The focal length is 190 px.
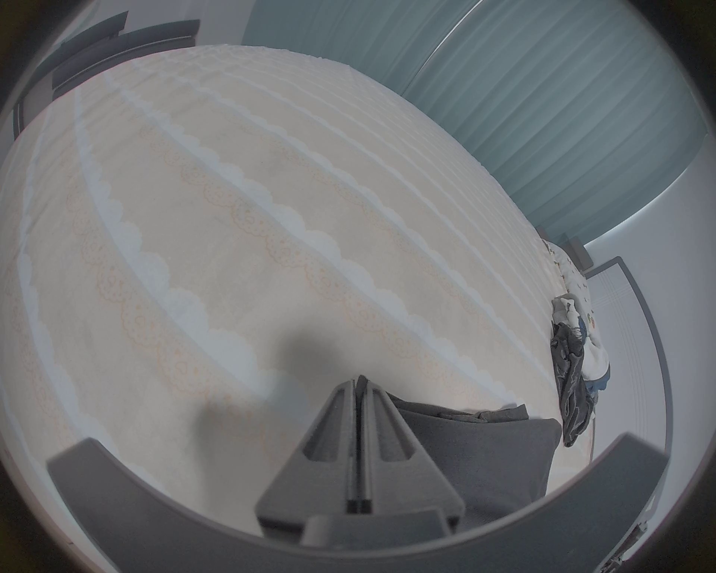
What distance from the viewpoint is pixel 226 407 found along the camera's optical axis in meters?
0.06

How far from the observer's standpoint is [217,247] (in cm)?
8.6

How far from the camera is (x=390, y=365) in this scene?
0.11m

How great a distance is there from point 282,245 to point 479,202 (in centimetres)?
42.1

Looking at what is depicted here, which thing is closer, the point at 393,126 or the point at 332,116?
the point at 332,116

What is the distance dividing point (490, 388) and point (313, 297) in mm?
170

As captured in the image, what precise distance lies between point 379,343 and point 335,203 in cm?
10.3

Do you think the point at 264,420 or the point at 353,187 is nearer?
the point at 264,420

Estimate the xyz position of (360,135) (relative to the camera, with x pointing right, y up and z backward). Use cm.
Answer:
(0.4, 20.0, -21.6)

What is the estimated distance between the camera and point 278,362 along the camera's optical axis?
0.08 meters

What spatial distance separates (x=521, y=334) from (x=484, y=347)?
0.12m

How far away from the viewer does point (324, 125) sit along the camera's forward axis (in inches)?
7.36

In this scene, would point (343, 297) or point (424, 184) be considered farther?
point (424, 184)

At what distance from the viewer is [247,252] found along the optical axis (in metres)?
0.09

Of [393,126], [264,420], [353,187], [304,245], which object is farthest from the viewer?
[393,126]

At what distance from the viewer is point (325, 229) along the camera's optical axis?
4.88 inches

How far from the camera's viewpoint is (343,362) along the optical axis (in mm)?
95

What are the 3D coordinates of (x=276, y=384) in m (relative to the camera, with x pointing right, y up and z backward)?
(-0.036, -0.043, -0.076)

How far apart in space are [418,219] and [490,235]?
0.20 metres

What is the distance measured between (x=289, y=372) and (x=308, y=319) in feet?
0.09

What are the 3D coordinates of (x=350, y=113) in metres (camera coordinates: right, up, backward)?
(-0.012, 0.276, -0.244)

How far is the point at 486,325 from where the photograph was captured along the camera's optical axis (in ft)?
0.56

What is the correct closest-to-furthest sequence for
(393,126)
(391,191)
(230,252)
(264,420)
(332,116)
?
(264,420) → (230,252) → (391,191) → (332,116) → (393,126)
